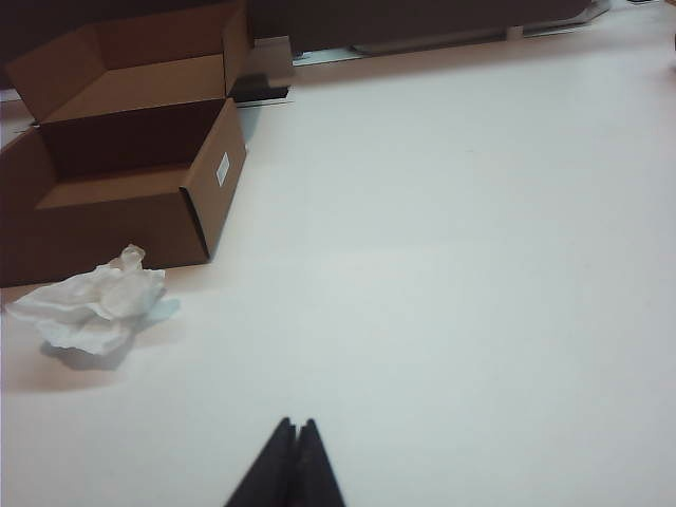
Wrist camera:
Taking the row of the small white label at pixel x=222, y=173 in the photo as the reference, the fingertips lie below it.
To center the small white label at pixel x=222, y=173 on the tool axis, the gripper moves 10 centimeters left and 7 centimeters down.
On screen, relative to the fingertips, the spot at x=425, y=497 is lower.
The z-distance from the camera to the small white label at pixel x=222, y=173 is 40 centimeters.
